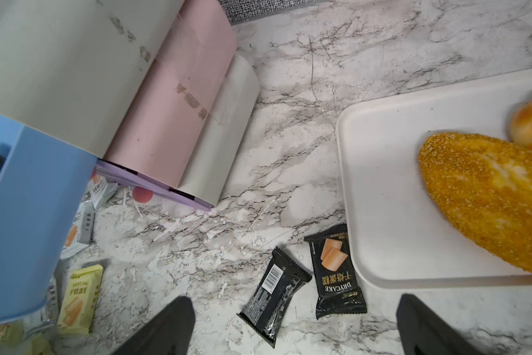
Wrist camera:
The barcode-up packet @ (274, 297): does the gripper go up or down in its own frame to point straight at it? down
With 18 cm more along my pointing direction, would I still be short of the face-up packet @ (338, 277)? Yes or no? no
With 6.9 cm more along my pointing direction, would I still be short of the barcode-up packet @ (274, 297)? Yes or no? yes
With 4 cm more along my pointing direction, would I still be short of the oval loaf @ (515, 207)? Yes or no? yes
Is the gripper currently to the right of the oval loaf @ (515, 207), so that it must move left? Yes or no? no
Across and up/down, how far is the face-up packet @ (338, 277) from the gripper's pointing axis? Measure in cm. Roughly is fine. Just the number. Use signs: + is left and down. (-5, 10)
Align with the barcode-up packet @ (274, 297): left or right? left
